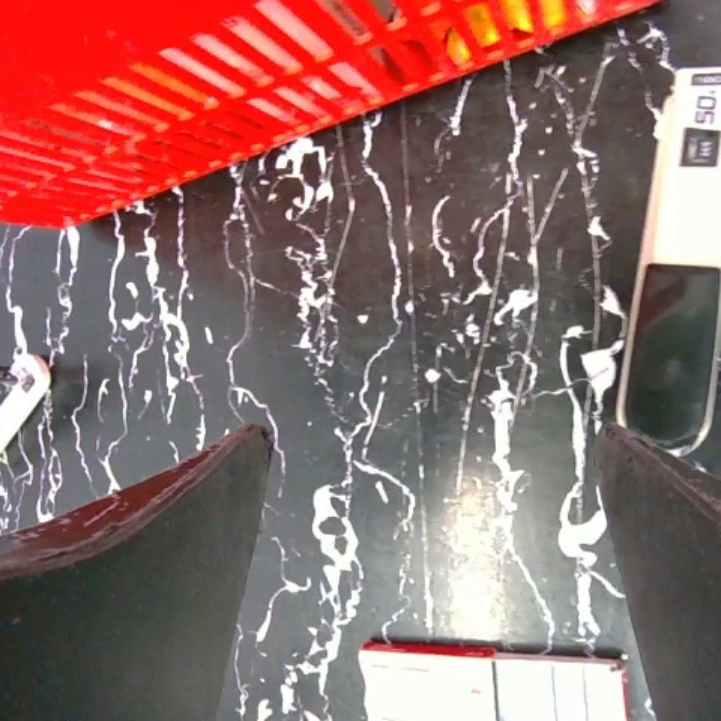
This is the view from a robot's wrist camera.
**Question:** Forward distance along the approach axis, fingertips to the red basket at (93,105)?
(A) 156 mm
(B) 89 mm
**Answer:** A

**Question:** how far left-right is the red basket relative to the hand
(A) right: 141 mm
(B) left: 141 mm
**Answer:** B

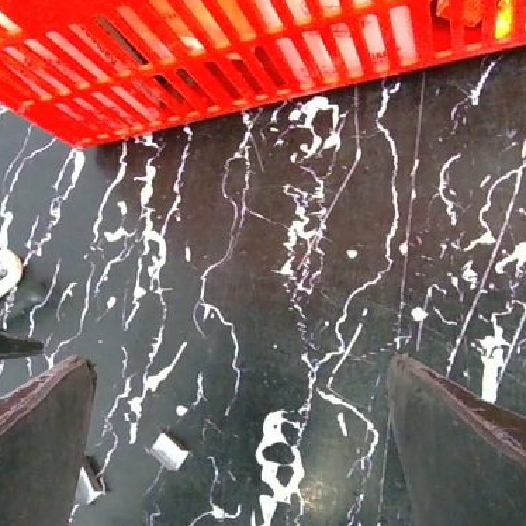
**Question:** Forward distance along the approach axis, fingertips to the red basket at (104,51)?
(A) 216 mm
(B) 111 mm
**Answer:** A

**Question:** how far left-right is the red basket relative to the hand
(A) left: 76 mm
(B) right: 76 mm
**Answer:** A

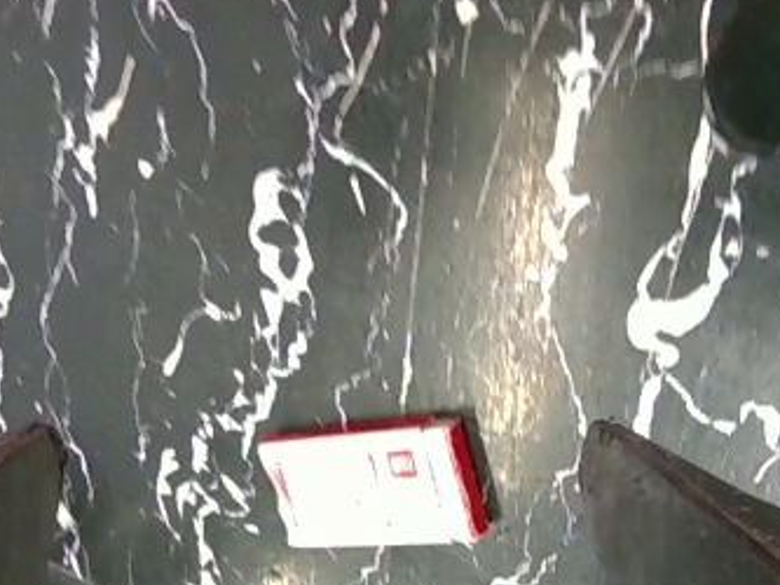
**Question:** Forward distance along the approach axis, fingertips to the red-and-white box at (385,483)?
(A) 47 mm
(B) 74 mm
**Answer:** B

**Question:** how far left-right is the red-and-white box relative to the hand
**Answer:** Right: 18 mm

